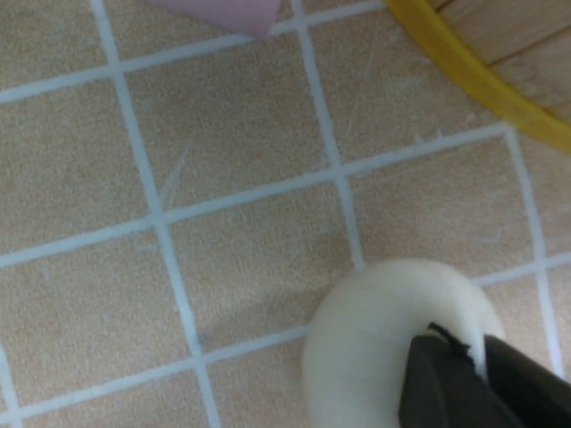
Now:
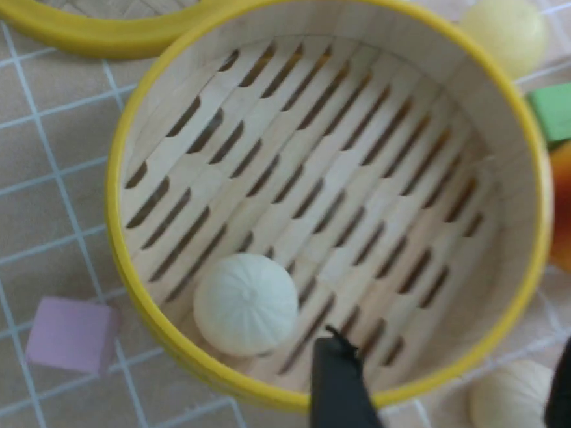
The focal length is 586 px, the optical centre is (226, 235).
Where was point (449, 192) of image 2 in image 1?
out of view
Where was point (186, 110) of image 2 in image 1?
out of view
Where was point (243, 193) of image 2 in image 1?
out of view
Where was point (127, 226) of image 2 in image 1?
out of view
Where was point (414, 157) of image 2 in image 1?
out of view
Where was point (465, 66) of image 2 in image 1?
out of view
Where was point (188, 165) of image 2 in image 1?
out of view
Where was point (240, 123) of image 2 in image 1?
out of view
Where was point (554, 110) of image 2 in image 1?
out of view
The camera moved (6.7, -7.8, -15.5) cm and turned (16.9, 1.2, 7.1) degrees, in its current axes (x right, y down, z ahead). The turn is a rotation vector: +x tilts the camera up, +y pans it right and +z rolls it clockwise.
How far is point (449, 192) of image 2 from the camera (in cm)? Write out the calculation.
Match in image 1: out of view, so can't triangulate
Depth ≈ 32.4 cm
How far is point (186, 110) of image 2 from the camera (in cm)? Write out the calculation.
Match in image 1: out of view, so can't triangulate
Depth ≈ 31.8 cm
